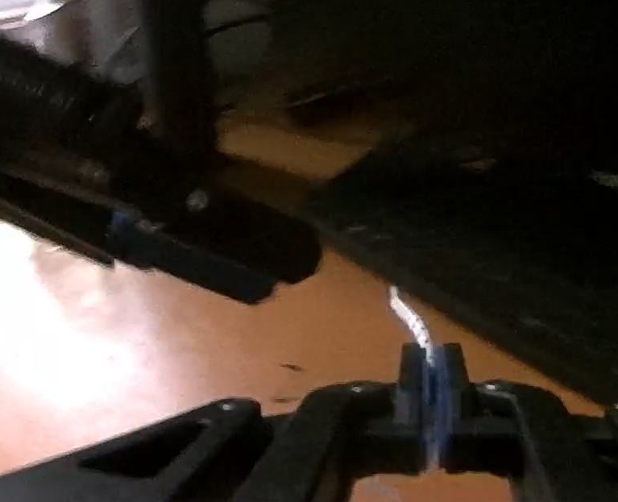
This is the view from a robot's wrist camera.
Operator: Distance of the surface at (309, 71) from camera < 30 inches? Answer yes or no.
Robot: yes
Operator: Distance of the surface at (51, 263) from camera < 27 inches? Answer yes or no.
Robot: yes
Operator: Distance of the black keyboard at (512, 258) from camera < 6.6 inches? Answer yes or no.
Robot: no
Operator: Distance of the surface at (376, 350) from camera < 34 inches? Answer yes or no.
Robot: yes
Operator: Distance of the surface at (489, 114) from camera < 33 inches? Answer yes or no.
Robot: yes
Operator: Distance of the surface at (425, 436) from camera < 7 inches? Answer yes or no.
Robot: yes
